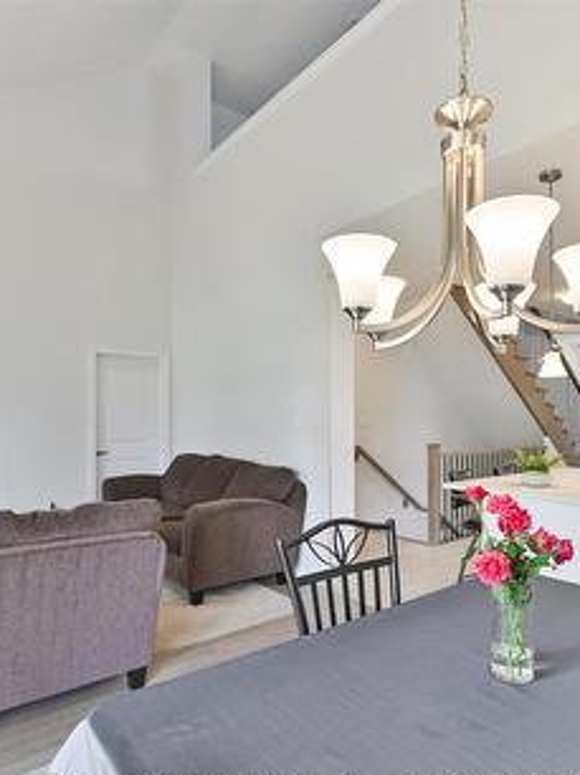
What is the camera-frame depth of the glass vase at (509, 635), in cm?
120.5
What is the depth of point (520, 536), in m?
1.179
